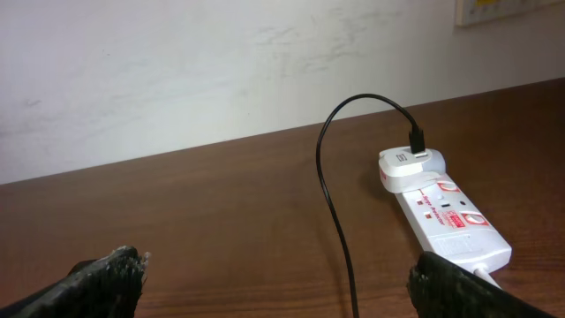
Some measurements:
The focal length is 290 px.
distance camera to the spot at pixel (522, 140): 41.5 cm.
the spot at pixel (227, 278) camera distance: 31.2 cm.
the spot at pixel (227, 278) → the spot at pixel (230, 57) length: 41.1 cm.
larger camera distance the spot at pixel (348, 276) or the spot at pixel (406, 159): The spot at pixel (406, 159).
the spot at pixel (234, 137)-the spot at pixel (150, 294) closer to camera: The spot at pixel (150, 294).
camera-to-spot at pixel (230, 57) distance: 55.8 cm.
